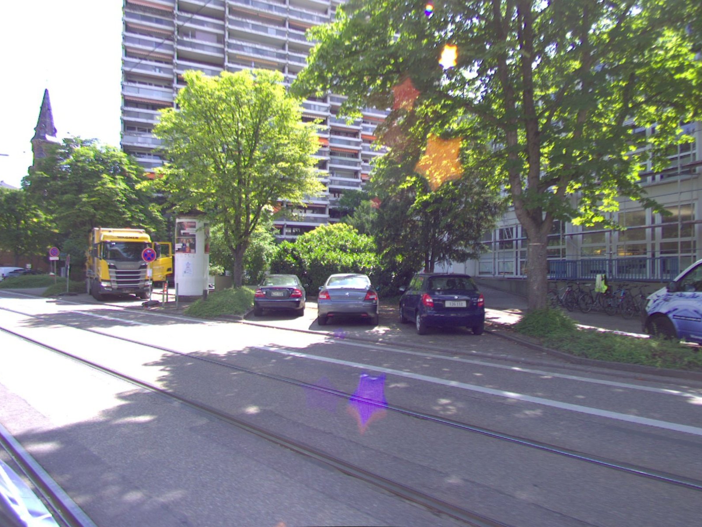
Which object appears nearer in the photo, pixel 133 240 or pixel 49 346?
pixel 49 346

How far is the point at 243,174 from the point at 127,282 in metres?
8.89

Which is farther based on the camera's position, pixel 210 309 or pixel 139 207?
pixel 139 207

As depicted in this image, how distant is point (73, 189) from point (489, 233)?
26932mm

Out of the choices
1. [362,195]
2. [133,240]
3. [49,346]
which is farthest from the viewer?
[362,195]

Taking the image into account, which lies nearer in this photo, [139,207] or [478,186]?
[478,186]

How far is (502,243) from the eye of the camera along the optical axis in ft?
81.2

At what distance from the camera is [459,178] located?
682 inches

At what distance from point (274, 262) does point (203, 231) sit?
444 cm

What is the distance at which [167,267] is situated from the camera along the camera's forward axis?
23.8m

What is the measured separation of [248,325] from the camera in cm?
1341

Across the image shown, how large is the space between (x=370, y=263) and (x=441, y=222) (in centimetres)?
531

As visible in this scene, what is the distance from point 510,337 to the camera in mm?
9980

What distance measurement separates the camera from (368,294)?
39.5 ft

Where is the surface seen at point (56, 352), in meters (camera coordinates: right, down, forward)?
(-5.76, 1.70, 8.62)

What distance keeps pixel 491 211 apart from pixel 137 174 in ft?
86.9

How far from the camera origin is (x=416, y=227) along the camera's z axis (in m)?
16.8

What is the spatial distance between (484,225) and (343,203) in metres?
34.7

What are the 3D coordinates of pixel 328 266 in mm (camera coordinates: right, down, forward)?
(-1079, 146, 21473)

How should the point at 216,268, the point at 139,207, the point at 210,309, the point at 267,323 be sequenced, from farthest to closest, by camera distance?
the point at 139,207 > the point at 216,268 > the point at 210,309 > the point at 267,323

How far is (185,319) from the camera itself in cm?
1571

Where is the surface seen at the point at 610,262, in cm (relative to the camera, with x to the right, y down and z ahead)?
(1136, -3, 1907)

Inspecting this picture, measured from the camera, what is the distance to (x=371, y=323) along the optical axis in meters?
12.2
